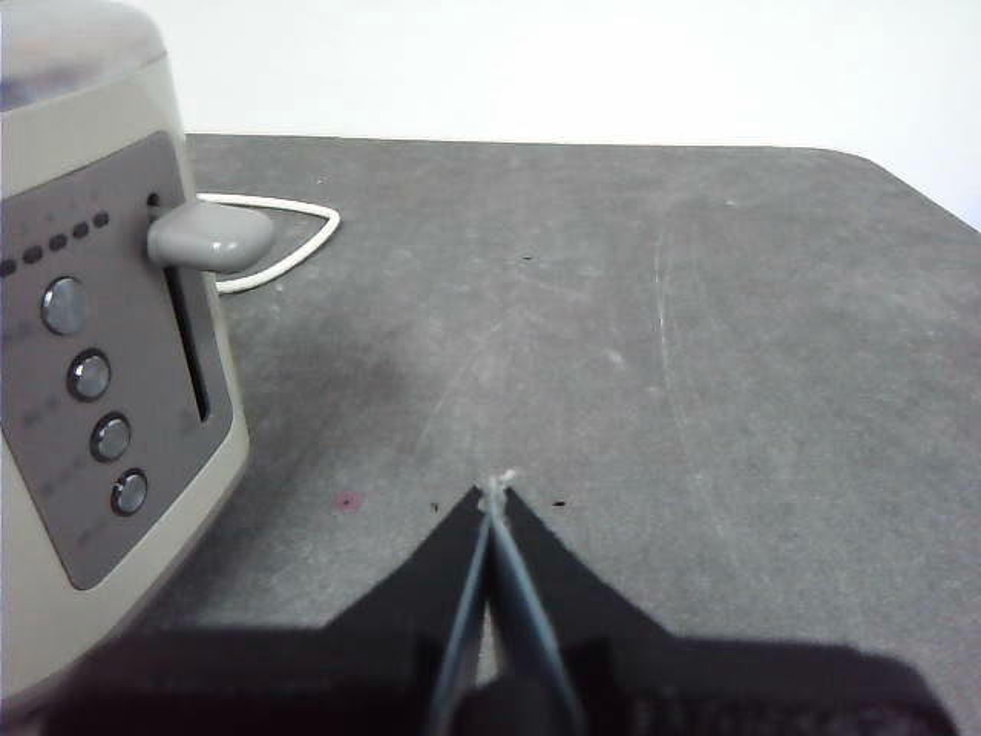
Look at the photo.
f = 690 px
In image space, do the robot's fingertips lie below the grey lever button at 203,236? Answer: yep
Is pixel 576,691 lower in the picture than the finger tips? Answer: yep
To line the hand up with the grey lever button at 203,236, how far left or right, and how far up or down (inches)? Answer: 3.2 to the left, then 1.4 up
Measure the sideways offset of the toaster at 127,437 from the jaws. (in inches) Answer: 4.2 to the left
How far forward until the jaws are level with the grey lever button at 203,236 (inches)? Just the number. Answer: 3.0
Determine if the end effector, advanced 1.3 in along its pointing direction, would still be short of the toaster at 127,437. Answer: yep
